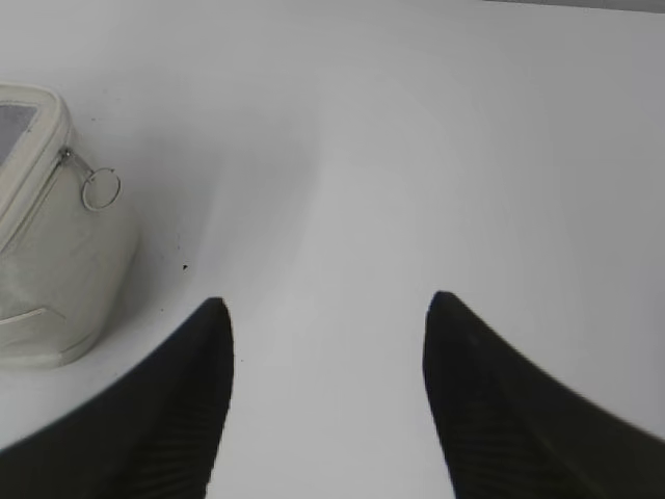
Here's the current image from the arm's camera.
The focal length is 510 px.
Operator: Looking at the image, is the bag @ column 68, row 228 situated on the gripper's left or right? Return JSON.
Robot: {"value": "left"}
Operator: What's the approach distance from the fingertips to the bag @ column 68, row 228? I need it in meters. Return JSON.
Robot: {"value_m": 0.186}
